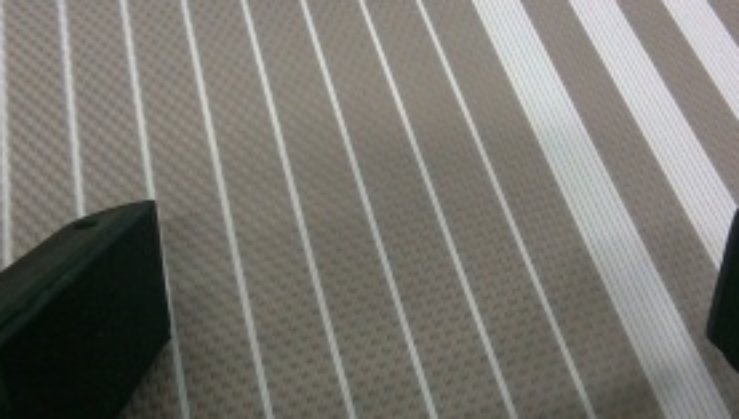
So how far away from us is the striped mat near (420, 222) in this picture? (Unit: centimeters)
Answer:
about 10.8 cm
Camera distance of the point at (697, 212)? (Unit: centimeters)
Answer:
about 11.2 cm
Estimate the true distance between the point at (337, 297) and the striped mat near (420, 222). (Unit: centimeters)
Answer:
about 2.1 cm
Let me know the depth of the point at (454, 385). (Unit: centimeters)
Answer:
about 9.6 cm
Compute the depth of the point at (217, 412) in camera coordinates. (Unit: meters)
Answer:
about 0.093 m
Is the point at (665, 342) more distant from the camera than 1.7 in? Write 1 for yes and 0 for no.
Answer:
1
